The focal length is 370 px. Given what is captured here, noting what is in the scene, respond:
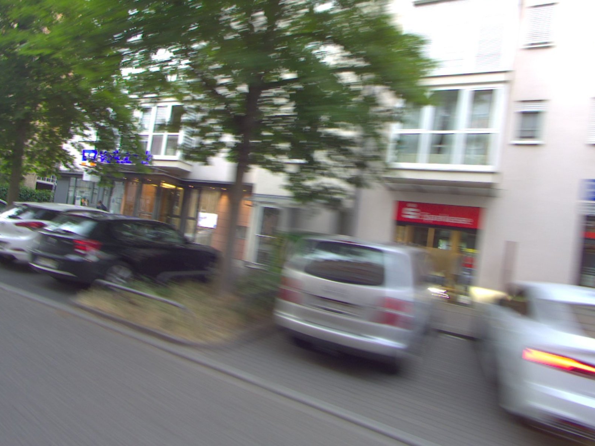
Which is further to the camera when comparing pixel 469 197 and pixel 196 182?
pixel 196 182

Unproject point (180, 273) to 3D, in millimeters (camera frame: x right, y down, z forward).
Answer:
(-2594, 1079, 8101)

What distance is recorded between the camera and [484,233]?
1093cm

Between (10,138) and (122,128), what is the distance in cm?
262

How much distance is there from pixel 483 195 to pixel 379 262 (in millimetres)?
8187

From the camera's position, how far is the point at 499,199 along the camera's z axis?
10.9 metres

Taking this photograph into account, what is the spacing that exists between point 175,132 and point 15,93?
360cm

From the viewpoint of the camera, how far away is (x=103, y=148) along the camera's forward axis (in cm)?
1019

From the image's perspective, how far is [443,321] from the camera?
27.0 ft

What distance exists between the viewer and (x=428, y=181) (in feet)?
37.1

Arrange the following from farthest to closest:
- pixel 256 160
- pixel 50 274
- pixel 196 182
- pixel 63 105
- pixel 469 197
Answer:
pixel 196 182, pixel 469 197, pixel 63 105, pixel 256 160, pixel 50 274

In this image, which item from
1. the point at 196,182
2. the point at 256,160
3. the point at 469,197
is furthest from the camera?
the point at 196,182

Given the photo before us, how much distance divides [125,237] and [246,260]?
231 inches

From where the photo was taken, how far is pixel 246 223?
47.9ft

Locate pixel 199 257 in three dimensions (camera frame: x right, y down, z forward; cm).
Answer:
(-230, 79, 862)

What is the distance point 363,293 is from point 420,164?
26.0ft

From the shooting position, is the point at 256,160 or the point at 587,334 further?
the point at 256,160

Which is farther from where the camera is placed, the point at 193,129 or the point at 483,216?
the point at 483,216

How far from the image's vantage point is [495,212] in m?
10.9

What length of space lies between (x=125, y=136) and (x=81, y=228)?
5520 millimetres

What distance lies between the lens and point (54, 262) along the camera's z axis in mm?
6269

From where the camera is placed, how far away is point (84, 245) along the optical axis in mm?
6273

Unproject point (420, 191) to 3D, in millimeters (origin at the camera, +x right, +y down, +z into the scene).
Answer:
(3958, -965, 11844)
